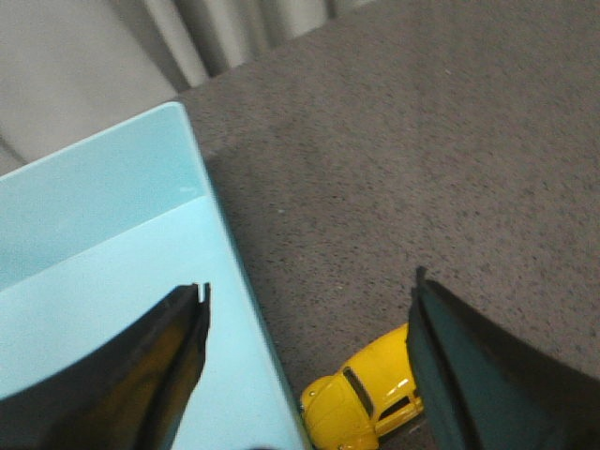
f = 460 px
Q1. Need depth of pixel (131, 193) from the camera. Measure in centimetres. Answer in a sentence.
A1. Pixel (131, 193) sits 40.8 cm from the camera.

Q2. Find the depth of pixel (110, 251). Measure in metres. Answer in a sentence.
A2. The depth of pixel (110, 251) is 0.422 m.

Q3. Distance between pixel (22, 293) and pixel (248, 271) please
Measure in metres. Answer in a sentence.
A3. The actual distance between pixel (22, 293) and pixel (248, 271) is close to 0.211 m.

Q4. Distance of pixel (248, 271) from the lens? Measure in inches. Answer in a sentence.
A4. In this image, the depth of pixel (248, 271) is roughly 14.7 in.

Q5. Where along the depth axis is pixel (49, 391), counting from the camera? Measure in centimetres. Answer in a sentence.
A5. Along the camera's viewing axis, pixel (49, 391) is 7.0 cm out.

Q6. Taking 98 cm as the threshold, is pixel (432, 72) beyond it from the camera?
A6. Nope.

